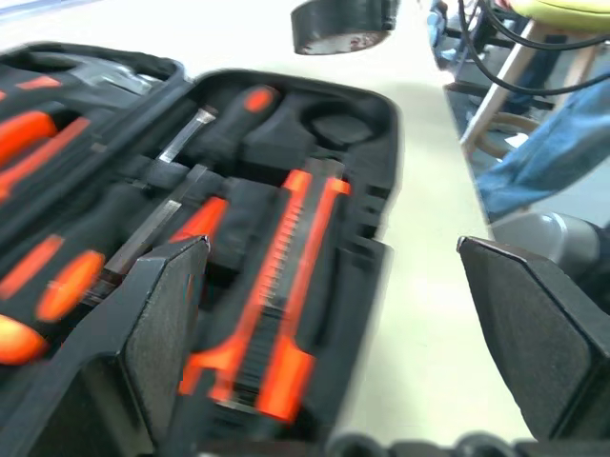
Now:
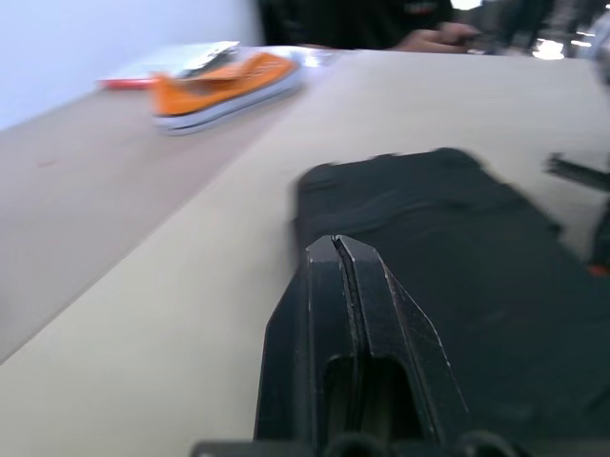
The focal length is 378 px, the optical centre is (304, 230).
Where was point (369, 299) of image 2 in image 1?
on the gripper
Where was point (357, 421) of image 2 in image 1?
on the gripper
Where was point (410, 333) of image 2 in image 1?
on the gripper
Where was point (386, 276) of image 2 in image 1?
on the gripper
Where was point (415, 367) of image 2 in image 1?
on the gripper
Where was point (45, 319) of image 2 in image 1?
out of view
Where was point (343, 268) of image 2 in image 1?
on the gripper
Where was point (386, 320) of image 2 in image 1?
on the gripper
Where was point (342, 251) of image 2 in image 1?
on the gripper
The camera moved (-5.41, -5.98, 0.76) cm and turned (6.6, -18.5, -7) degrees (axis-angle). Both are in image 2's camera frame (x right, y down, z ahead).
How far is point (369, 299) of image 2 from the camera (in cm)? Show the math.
Same point in image 1: it moves with the camera, so can't triangulate
Depth by eye ≈ 6.7 cm
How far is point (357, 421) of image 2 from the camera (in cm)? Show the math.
Same point in image 1: it moves with the camera, so can't triangulate
Depth by eye ≈ 6.2 cm
